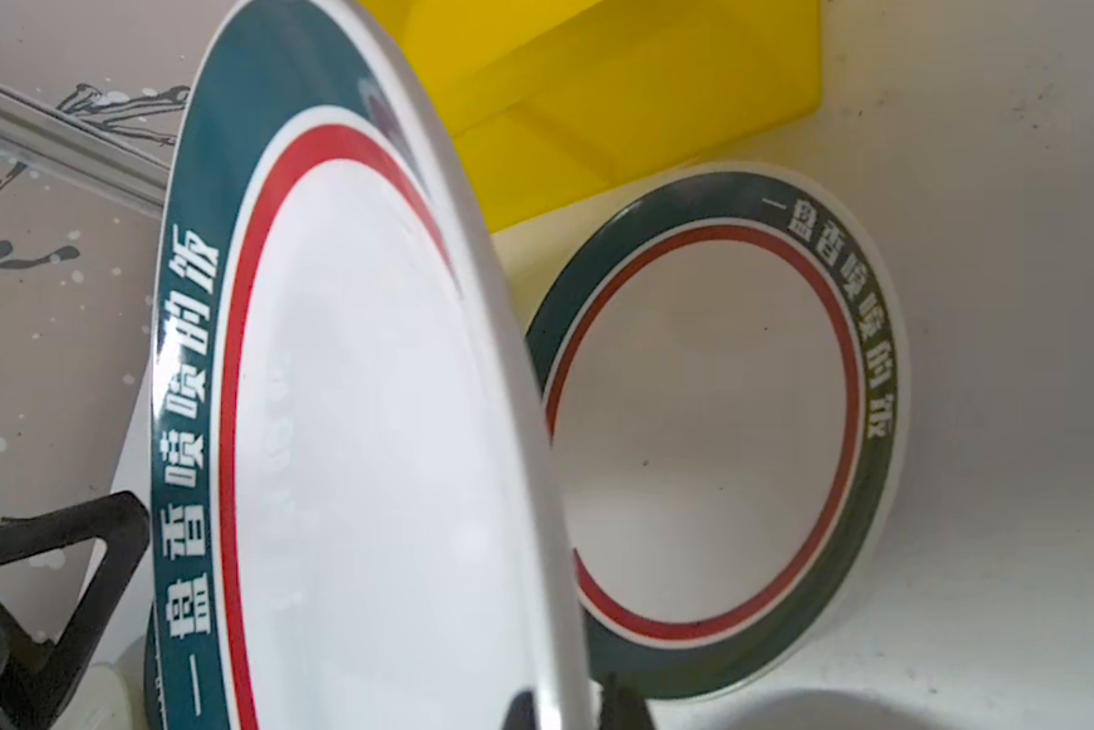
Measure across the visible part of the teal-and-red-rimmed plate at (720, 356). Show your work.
Physical span: about 17.0 cm
Opposite edges: (682, 173), (778, 659)
Span in the image = sqrt((778 - 682)^2 + (659 - 173)^2) = 495 px
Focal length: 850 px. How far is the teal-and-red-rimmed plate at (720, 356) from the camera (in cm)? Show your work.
Distance = focal length * physical span / span in the image = 850 * 17.0 / 495 = 29.2 cm
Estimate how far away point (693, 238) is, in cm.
33.8
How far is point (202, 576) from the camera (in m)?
0.22
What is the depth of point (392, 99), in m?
0.10
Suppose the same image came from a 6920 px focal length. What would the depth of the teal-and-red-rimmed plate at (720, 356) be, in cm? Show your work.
Distance = focal length * physical span / span in the image = 6920 * 17.0 / 495 = 237.7 cm
